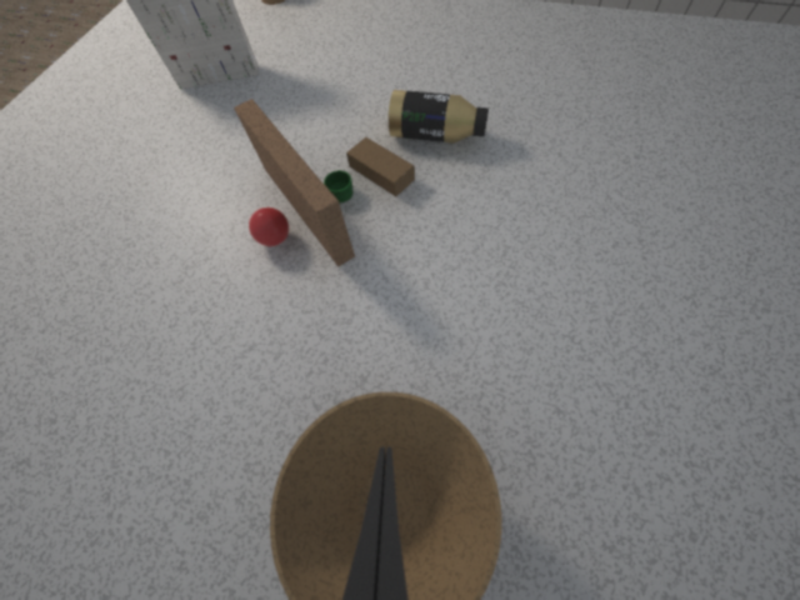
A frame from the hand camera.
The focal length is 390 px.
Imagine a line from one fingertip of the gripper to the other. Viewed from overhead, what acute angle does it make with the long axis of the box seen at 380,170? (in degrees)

43

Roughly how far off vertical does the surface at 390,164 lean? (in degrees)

90

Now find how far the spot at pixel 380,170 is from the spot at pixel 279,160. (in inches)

4

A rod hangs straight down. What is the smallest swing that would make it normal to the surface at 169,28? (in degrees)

90

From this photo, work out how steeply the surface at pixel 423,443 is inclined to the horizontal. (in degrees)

52

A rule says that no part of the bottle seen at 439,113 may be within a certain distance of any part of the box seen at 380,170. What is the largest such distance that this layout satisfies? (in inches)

1

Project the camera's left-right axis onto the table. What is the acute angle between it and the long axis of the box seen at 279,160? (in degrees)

55

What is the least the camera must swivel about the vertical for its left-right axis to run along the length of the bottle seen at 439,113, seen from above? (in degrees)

13

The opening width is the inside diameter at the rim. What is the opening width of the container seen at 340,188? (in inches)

1

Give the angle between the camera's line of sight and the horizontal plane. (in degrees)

63

